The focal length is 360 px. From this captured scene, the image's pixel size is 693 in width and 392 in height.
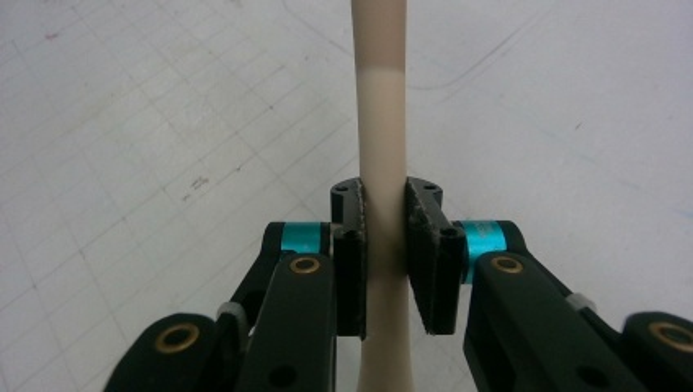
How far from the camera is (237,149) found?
0.612ft

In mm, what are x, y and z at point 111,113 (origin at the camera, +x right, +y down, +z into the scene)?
(-140, -49, 211)

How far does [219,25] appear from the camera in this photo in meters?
0.235

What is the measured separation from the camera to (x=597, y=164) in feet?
0.520

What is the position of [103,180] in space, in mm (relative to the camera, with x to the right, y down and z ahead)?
(-130, -8, 189)

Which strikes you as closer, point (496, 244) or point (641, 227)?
point (496, 244)

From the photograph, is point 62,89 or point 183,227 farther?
point 62,89

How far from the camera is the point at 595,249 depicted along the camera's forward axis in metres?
0.142

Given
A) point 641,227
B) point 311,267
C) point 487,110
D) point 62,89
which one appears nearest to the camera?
point 311,267

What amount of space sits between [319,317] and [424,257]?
0.035 m

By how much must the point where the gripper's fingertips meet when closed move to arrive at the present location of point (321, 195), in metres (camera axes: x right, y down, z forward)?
(-0.021, -0.007, 0.056)

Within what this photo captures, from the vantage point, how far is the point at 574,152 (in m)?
0.162

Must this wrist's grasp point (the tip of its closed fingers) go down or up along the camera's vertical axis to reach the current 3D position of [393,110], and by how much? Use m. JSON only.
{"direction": "up", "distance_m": 0.028}

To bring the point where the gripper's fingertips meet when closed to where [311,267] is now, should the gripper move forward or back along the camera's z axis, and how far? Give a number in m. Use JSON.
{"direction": "back", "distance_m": 0.041}

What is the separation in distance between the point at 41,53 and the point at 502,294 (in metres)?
0.324

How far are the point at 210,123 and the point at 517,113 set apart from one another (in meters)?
0.162

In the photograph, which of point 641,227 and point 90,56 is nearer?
point 641,227

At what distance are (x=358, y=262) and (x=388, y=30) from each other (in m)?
0.056

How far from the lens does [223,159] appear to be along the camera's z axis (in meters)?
0.185

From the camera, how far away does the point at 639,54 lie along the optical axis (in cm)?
18.3

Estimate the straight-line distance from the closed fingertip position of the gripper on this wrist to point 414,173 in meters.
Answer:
0.062

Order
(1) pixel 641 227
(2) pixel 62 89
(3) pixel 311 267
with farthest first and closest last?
(2) pixel 62 89
(1) pixel 641 227
(3) pixel 311 267

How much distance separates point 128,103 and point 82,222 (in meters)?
0.077

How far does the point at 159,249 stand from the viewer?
16.6 centimetres

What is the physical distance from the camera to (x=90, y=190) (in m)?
0.187

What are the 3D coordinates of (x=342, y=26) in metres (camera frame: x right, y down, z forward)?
(-0.002, -0.105, 0.220)

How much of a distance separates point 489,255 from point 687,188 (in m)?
0.139
